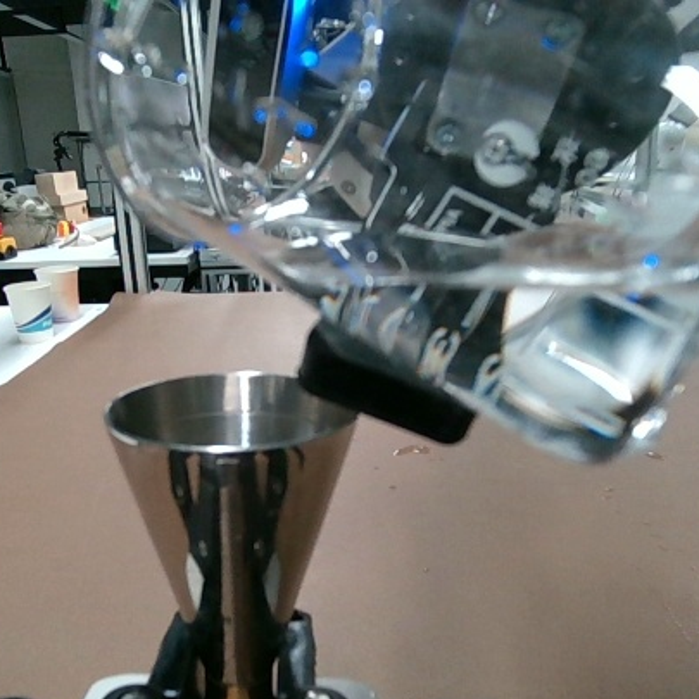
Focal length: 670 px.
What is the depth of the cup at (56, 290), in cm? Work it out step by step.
Actual size ≈ 9.1 cm
Endpoints: (55, 265), (59, 321)
Size in pixels = √((59 - 55)² + (321 - 265)²) = 56 px
Depth = focal length · actual size / size in pixels = 670 · 9.1 / 56 = 108.9 cm
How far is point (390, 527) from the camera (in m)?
0.474
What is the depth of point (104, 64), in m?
0.110
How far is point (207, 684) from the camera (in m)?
0.135
